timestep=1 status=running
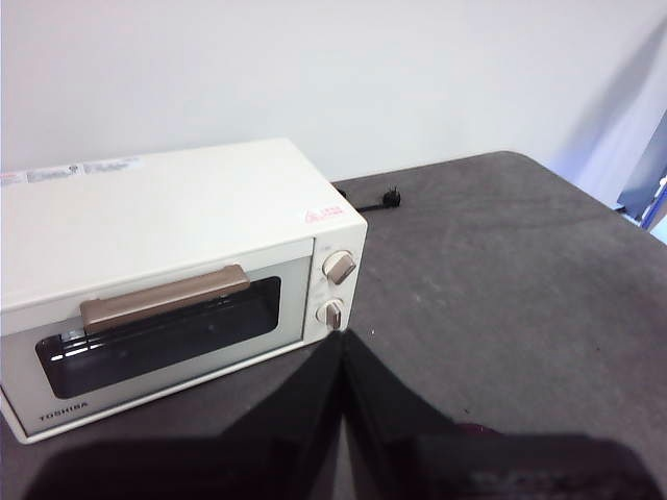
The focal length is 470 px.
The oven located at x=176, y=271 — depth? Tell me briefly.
Roughly 41.1 centimeters from the viewpoint.
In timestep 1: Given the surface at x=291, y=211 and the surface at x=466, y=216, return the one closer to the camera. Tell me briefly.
I'd say the surface at x=291, y=211.
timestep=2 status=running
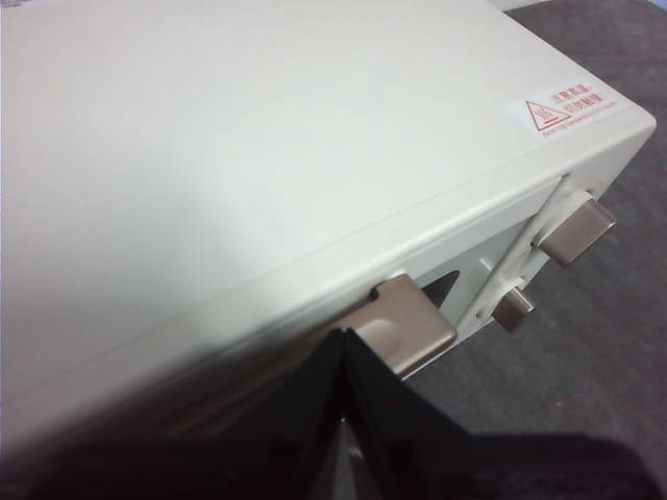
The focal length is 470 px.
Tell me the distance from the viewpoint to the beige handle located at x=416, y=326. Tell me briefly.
Close to 13.2 centimeters.
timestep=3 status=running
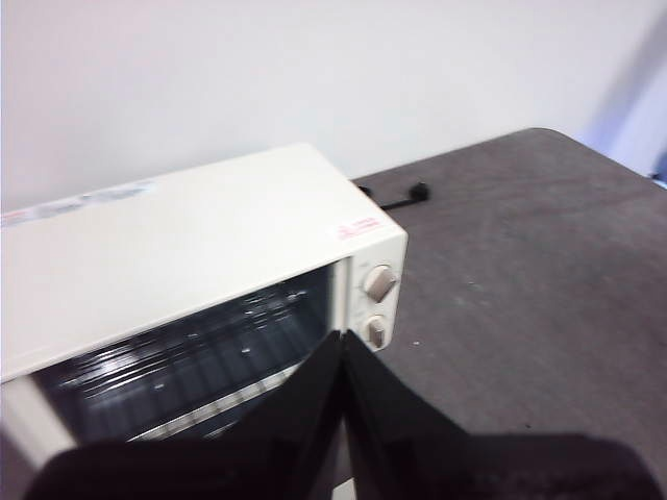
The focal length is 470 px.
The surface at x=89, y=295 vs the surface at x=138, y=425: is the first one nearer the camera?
yes
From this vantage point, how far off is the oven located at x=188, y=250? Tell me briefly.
Somewhere near 42.2 centimeters.
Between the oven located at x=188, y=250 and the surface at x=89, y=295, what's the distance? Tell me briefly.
That's roughly 8.6 centimeters.
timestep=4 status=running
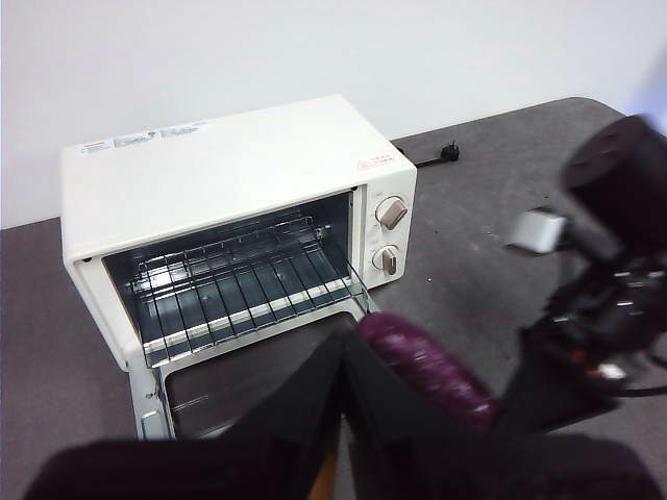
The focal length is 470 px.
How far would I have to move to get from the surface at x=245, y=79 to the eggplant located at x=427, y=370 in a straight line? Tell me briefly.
67.0 centimeters
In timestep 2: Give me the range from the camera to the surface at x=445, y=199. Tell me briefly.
About 14.6 centimeters from the camera.
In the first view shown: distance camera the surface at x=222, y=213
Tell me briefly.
It's roughly 47.9 centimeters from the lens.
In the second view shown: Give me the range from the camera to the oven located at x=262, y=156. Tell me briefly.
Looks like 14.7 centimeters.
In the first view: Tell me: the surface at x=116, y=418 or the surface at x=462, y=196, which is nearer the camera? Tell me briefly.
It looks like the surface at x=116, y=418 is nearer.
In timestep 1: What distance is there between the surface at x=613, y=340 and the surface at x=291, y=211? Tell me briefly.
The distance is about 52.4 centimeters.
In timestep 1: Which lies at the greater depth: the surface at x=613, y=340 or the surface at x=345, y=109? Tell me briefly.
Probably the surface at x=345, y=109.
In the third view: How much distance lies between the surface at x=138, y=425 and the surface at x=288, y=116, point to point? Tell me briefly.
49.5 centimeters
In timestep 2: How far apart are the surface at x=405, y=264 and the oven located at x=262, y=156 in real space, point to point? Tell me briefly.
The distance is about 5.6 centimeters.
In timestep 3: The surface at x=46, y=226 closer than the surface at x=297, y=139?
yes
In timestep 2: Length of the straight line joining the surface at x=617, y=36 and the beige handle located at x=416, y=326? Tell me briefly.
About 68.7 centimeters.
